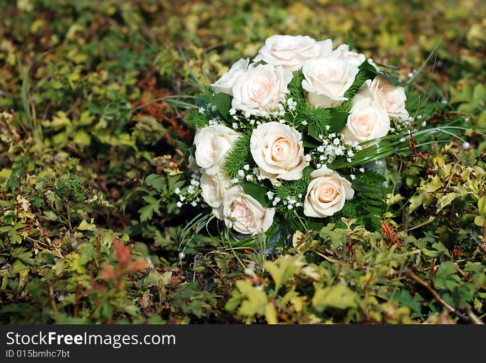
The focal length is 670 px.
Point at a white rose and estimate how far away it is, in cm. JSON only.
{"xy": [292, 51], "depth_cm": 71.7}
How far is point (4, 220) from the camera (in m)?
0.716
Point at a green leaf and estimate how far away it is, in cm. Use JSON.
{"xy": [334, 298], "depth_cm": 59.3}
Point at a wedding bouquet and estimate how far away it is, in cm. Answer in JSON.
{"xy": [297, 137], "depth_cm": 67.2}
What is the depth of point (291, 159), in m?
0.668
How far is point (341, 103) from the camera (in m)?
0.706
